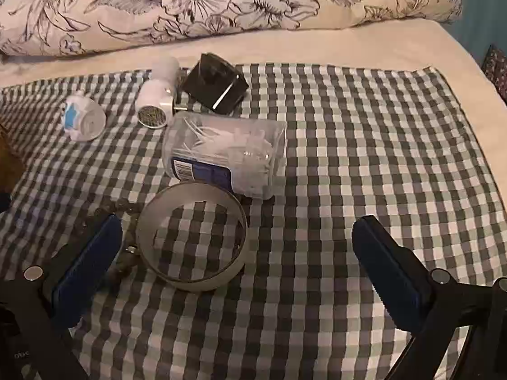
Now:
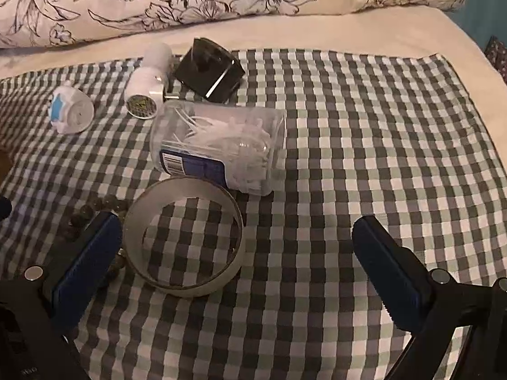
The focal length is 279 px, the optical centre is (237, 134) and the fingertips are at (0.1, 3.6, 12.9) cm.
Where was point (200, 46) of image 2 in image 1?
[206, 61]
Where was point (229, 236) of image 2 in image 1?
[234, 236]
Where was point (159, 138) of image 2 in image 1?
[169, 146]
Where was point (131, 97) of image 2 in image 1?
[142, 108]
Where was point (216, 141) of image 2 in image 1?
[223, 149]
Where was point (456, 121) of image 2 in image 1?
[447, 131]
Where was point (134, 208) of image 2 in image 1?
[146, 211]
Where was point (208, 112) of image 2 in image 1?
[215, 123]
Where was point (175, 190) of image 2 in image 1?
[185, 194]
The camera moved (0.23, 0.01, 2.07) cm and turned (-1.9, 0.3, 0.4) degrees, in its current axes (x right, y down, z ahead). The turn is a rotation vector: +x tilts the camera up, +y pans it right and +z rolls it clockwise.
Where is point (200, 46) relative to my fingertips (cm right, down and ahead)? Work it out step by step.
Same point in image 1: (206, 61)
Lens distortion: small
Corrected for the turn = (206, 61) rotated by (1.9, -0.3, -0.4) degrees = (204, 51)
Parallax in y = 51 - 46 = 5 px, too small to triangulate
Depth by eye: about 26.3 cm
Right of the camera: about -3.7 cm
Down from the camera: about -8.7 cm
From the fingertips = (right, down, depth) - fingertips = (-3.7, -8.7, 26.3) - (0.1, 3.6, 12.9) = (-3.8, -12.3, 13.4) cm
Is that point where the fingertips would close? no
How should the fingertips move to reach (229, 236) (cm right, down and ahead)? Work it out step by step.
Same point in image 1: (234, 236)
Lens distortion: small
Corrected for the turn = (234, 236) rotated by (1.9, -0.3, -0.4) degrees = (233, 226)
Parallax in y = 226 - 236 = -10 px
Pixels from centre = 226 - 134 = 92 px
Depth = (focal length * move down - pixels from centre * move ahead) / parallax = (279 * 0.01 - 92 * 2.07) / (-10) = (2.79 - 190.44) / (-10) = -187.65 / (-10) = 18.8 cm
Right of the camera: about -0.6 cm
Down from the camera: about 7.2 cm
From the fingertips = (right, down, depth) - fingertips = (-0.6, 7.2, 18.8) - (0.1, 3.6, 12.9) = (-0.7, 3.6, 5.9) cm
Is that point where the fingertips would close? no
